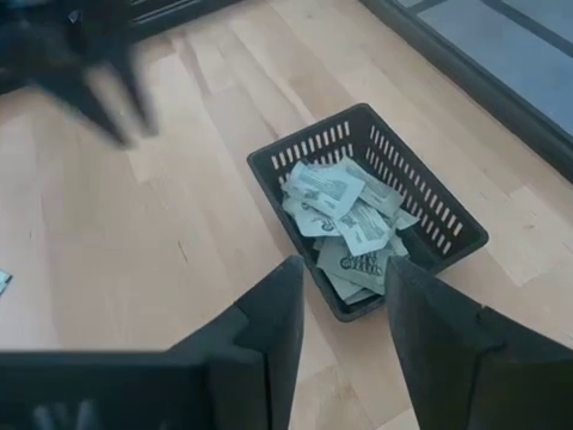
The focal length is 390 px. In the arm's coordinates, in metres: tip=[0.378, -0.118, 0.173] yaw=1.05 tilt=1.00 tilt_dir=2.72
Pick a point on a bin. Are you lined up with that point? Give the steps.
Bin: at (365, 197)
Going straight down, the gripper lands at: (364, 404)
Gap right in the image ≈ 0.012 m
Gap up in the image ≈ 0.140 m
Image right, in the arm's axes = (cos(yaw), sin(yaw)) = (cos(1.05), sin(1.05)) = (0.498, 0.867)
Image up, in the arm's axes = (-sin(yaw), cos(yaw)) = (-0.867, 0.498)
Move = gap right × image right + gap up × image up = 0.012 × (0.498, 0.867) + 0.140 × (-0.867, 0.498) = (-0.115, 0.080) m
New position = tip + move = (0.378, -0.118) + (-0.115, 0.080) = (0.263, -0.038) m
Distance to move = √((-0.115)² + 0.080²) = 0.140 m
Lined up (within 0.02 m)? 0.140 ≥ 0.02, so no
